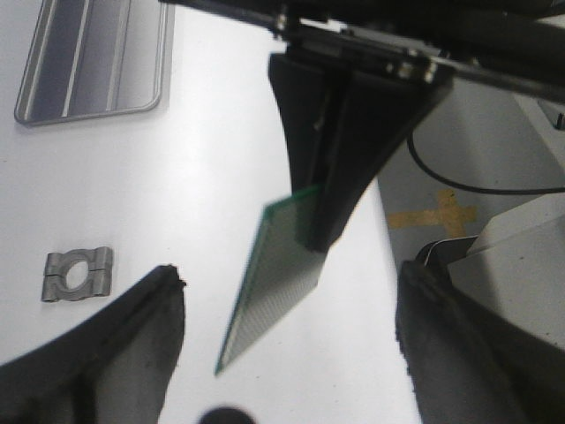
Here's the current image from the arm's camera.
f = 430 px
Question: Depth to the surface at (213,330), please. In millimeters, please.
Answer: 317 mm

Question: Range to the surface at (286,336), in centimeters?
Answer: 31.0 cm

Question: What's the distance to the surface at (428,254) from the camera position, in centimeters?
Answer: 94.0 cm

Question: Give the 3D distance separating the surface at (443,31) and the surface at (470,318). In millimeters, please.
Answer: 76 mm

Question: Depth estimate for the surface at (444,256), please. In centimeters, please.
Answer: 90.6 cm

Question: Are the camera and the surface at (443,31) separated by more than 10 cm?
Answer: yes

